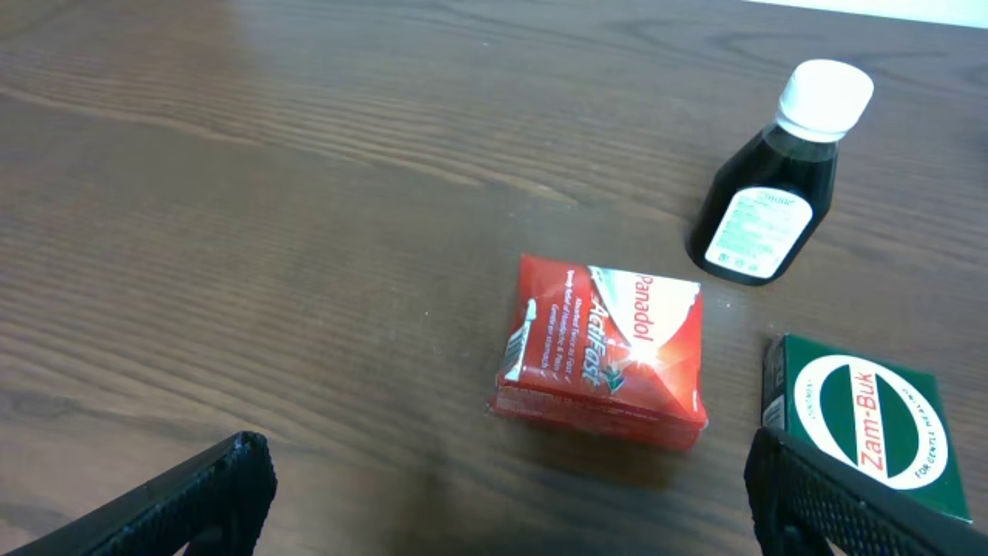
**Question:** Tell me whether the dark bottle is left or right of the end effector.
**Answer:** right

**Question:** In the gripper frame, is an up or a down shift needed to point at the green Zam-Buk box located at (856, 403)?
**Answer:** down

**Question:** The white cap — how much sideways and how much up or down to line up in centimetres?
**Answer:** right by 13.1, then up by 5.2

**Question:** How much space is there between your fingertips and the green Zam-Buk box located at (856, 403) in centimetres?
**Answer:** 18.0

